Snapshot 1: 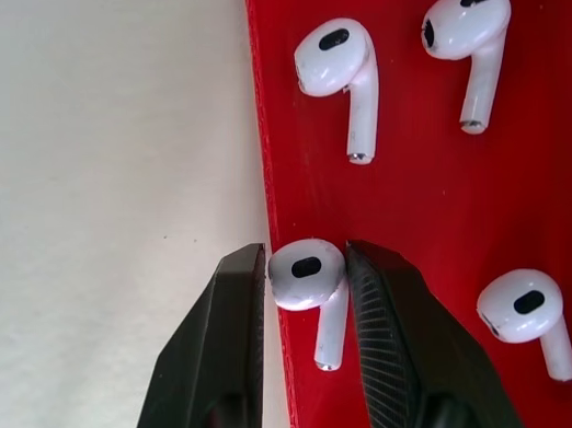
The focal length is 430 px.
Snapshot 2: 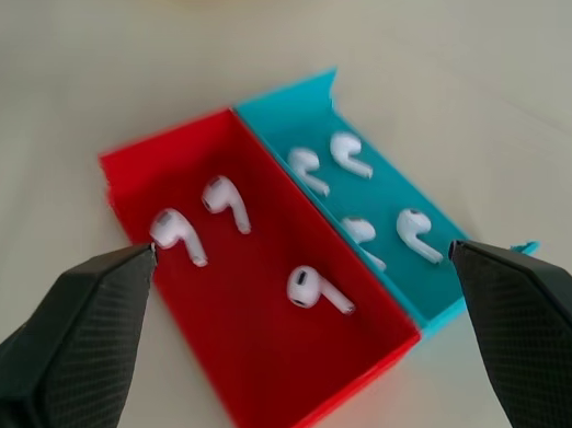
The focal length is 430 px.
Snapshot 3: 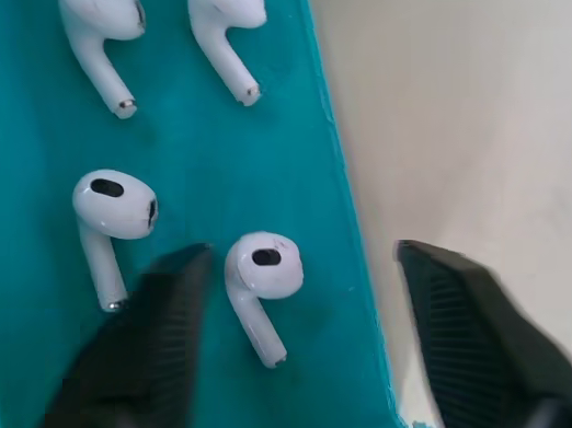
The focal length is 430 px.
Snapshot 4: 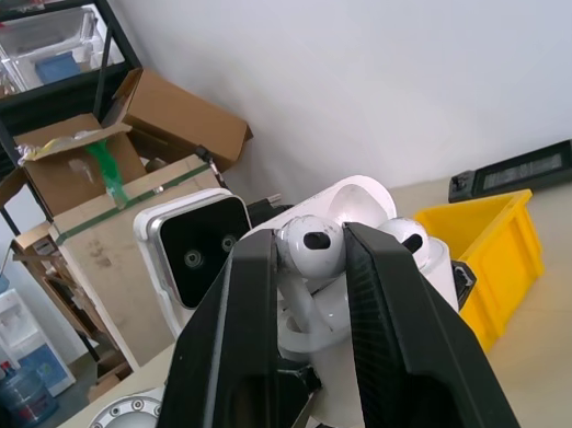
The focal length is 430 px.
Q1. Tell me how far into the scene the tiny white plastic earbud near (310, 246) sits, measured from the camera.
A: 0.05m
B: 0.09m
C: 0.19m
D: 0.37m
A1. B: 0.09m

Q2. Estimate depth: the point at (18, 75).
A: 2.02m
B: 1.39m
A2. B: 1.39m

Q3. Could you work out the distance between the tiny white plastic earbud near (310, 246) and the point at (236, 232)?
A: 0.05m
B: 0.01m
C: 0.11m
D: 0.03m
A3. C: 0.11m

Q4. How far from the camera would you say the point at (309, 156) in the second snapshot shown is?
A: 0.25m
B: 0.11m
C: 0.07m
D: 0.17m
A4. A: 0.25m

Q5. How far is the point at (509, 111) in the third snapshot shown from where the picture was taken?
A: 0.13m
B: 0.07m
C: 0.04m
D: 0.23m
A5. A: 0.13m

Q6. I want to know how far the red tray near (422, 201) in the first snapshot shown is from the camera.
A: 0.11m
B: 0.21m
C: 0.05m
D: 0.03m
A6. A: 0.11m

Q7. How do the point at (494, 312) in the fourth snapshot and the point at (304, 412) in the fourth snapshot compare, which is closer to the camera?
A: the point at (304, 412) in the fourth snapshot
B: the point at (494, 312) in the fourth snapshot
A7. A: the point at (304, 412) in the fourth snapshot

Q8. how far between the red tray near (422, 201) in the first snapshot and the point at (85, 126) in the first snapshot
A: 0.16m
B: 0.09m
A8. B: 0.09m

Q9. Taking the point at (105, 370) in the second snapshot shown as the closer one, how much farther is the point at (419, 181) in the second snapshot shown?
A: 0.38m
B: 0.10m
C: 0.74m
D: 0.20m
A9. D: 0.20m

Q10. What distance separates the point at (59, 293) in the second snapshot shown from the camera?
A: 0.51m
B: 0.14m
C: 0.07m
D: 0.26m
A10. C: 0.07m

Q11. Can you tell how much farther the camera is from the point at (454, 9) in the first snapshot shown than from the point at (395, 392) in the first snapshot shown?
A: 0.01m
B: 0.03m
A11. B: 0.03m

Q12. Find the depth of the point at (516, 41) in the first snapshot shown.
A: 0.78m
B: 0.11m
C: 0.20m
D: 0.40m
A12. B: 0.11m

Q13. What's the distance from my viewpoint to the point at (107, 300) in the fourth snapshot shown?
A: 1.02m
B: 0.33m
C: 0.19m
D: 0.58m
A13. A: 1.02m

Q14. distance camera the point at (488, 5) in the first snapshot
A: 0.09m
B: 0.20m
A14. A: 0.09m

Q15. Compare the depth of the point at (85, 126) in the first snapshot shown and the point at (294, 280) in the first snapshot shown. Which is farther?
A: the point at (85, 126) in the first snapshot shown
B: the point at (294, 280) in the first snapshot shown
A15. A: the point at (85, 126) in the first snapshot shown

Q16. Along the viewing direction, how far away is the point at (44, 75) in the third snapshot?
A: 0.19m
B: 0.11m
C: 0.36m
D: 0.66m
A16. B: 0.11m

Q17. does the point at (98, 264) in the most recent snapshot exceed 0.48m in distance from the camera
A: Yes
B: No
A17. A: Yes

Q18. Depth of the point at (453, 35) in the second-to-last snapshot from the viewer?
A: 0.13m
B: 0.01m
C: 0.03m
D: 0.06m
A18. A: 0.13m

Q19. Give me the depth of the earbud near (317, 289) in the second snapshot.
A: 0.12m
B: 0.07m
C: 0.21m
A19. C: 0.21m

